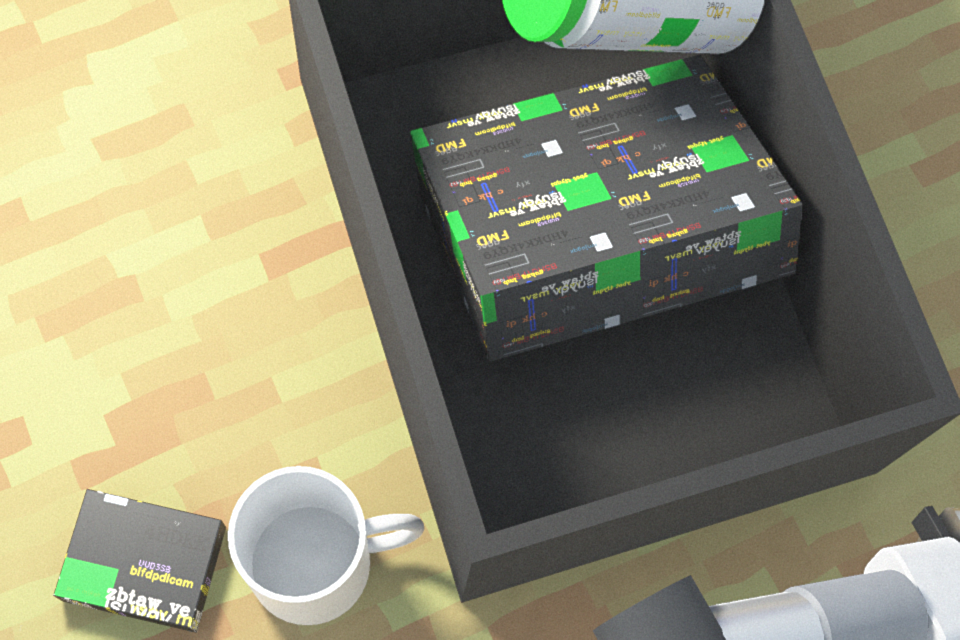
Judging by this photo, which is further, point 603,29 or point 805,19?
point 805,19

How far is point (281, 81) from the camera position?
43.14 inches

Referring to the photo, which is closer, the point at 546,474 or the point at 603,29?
the point at 603,29

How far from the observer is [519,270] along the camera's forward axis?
924 mm

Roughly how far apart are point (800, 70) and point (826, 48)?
0.214 metres

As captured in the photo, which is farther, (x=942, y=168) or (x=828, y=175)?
(x=942, y=168)

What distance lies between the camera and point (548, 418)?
1.022 metres

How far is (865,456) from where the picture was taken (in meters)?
0.917

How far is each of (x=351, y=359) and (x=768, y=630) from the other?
42.8 centimetres

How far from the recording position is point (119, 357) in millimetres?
1025

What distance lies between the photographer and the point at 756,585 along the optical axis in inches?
39.22

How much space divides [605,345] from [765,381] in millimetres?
114

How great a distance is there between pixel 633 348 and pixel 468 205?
16.6cm

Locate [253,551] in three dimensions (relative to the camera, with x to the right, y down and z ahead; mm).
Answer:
(-150, 153, 982)

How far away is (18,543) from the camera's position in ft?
3.222

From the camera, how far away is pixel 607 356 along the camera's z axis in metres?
1.038

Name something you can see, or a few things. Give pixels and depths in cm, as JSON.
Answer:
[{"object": "box", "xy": [140, 560], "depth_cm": 95.4}]

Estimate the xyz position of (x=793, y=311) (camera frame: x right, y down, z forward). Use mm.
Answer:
(222, -6, 1055)
